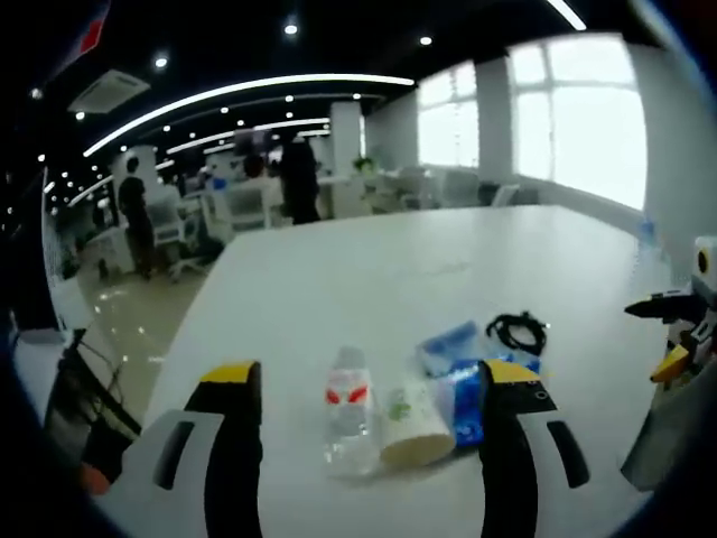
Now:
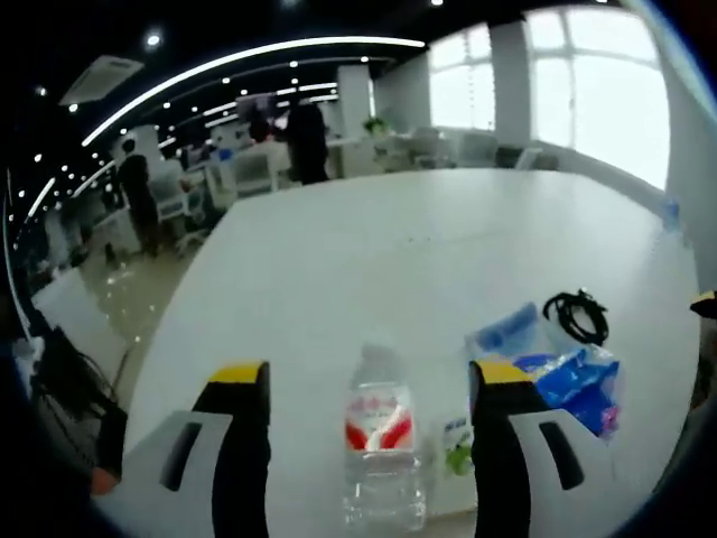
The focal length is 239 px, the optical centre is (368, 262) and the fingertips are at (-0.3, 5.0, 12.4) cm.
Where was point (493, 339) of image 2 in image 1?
[437, 347]
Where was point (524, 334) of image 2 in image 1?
[463, 344]
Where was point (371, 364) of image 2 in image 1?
[345, 358]
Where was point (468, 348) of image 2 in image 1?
[418, 353]
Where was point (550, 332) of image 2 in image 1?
[487, 343]
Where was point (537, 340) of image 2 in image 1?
[473, 348]
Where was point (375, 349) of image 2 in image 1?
[349, 349]
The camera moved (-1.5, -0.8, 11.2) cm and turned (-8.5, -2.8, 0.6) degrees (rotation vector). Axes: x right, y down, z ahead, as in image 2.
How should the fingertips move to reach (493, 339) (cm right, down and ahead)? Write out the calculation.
Same point in image 1: (437, 347)
Lens distortion: too large to triangulate
Estimated depth ~ 21.6 cm
Right of the camera ~ 13.1 cm
Down from the camera ~ 8.0 cm
From the fingertips = (right, down, depth) - fingertips = (13.1, 8.0, 21.6) - (-0.3, 5.0, 12.4) = (13.4, 3.0, 9.2) cm
Between the fingers? no
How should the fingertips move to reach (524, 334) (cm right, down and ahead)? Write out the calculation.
Same point in image 1: (463, 344)
Lens distortion: too large to triangulate
Estimated depth ~ 21.4 cm
Right of the camera ~ 17.4 cm
Down from the camera ~ 8.0 cm
From the fingertips = (right, down, depth) - fingertips = (17.4, 8.0, 21.4) - (-0.3, 5.0, 12.4) = (17.7, 3.0, 9.0) cm
Between the fingers? no
